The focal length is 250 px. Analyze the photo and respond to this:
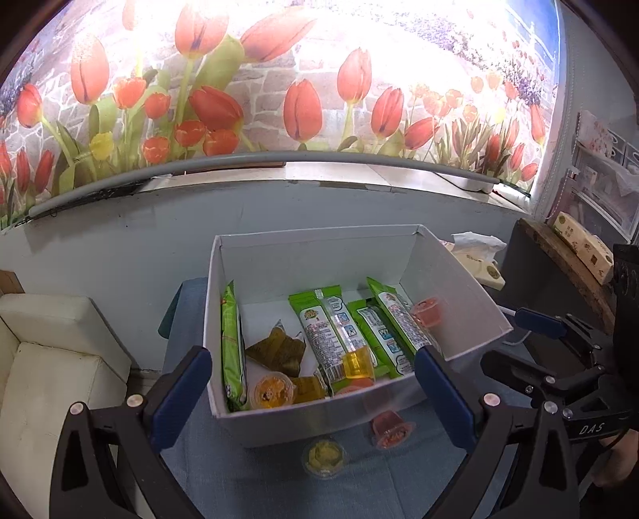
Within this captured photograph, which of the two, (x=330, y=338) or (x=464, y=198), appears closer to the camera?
(x=330, y=338)

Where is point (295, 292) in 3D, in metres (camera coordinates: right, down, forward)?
(-0.028, 0.024, 0.351)

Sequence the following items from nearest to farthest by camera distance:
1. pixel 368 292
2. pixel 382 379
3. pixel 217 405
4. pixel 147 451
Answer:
pixel 147 451, pixel 217 405, pixel 382 379, pixel 368 292

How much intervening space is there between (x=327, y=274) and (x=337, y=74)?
0.308 m

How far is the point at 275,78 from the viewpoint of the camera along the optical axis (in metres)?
0.262

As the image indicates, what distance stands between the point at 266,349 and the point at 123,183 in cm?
34.1

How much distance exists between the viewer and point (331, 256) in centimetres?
32.7

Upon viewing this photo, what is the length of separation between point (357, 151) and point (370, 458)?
43.9cm

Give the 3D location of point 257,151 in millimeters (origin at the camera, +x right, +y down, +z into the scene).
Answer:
(-88, -189, 333)

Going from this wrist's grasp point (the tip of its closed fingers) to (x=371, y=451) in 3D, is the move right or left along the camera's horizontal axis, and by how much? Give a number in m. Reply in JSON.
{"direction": "right", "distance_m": 0.059}

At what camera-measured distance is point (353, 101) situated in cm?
31.1

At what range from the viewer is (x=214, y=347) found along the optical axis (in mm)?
184

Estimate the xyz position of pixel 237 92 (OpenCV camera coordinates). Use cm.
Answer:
(-11.1, -26.0, 26.4)

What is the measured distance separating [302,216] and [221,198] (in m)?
0.151

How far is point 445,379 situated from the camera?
0.081 metres

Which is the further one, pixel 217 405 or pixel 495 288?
pixel 495 288

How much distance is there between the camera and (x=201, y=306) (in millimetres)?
336

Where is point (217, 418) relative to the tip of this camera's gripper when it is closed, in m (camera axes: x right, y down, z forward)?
(-0.059, 0.051, -0.008)

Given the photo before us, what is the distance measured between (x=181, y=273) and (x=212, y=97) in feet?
1.175

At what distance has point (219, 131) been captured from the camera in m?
0.297

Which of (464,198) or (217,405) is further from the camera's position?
(464,198)

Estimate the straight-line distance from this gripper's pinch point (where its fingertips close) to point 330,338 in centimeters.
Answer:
17.1

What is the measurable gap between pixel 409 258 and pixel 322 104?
27.8cm

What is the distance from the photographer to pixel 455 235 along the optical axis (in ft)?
1.028

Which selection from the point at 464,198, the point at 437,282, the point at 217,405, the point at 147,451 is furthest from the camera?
the point at 464,198

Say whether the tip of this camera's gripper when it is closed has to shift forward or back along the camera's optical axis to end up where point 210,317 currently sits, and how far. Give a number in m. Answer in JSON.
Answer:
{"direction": "forward", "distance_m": 0.057}

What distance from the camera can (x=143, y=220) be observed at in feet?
1.251
